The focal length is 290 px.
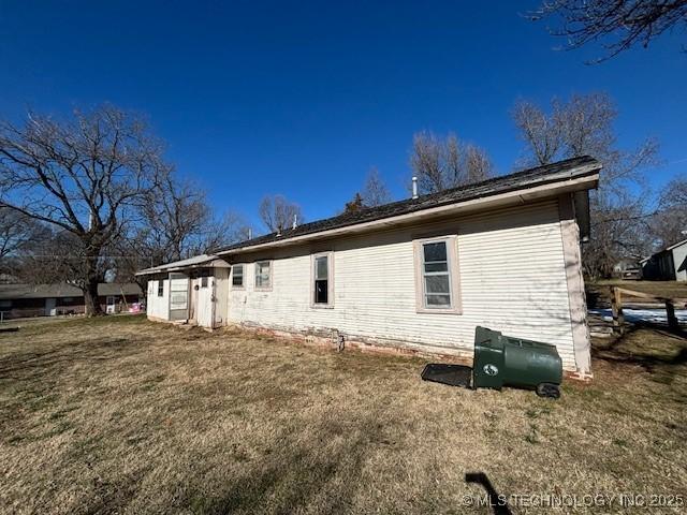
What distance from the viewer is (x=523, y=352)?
14.9 feet

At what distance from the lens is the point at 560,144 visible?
62.2ft

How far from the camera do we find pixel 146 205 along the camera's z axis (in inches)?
938

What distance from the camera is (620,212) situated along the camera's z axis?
19078mm

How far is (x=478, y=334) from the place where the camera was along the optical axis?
16.3ft

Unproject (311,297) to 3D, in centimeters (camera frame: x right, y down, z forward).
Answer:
(-99, 125, 913)

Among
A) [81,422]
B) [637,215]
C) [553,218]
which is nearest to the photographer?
[81,422]

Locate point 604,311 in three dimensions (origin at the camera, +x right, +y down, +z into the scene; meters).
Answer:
(11.07, 2.30, 12.43)

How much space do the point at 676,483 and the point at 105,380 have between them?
325 inches

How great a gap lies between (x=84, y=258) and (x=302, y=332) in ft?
66.8

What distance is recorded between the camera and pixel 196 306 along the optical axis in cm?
1399

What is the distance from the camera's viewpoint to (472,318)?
6.08m

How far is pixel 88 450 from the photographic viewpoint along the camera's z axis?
327 cm

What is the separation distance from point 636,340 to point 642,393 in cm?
420

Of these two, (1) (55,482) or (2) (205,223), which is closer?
(1) (55,482)

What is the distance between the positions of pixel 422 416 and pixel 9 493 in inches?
166

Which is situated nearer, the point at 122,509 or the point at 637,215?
the point at 122,509

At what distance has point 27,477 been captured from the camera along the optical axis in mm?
2785

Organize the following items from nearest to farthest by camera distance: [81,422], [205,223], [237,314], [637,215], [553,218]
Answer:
1. [81,422]
2. [553,218]
3. [237,314]
4. [637,215]
5. [205,223]

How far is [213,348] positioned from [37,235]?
3489cm

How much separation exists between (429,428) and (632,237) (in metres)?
43.2

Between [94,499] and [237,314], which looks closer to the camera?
[94,499]

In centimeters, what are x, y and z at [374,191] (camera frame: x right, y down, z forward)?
(305, -659, 2928)
